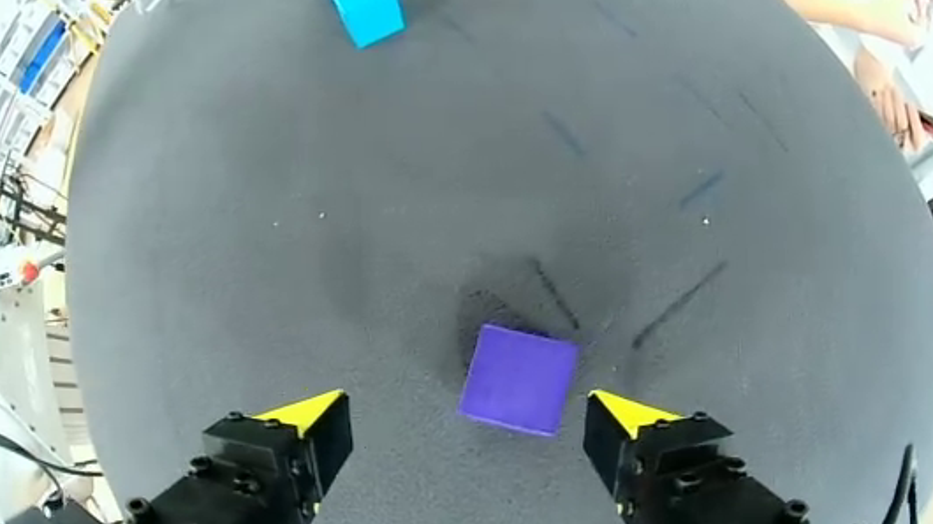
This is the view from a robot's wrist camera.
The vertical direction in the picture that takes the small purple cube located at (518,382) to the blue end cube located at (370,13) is up.
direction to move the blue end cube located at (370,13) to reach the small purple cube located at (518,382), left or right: right
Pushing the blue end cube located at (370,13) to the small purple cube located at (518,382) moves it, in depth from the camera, closer
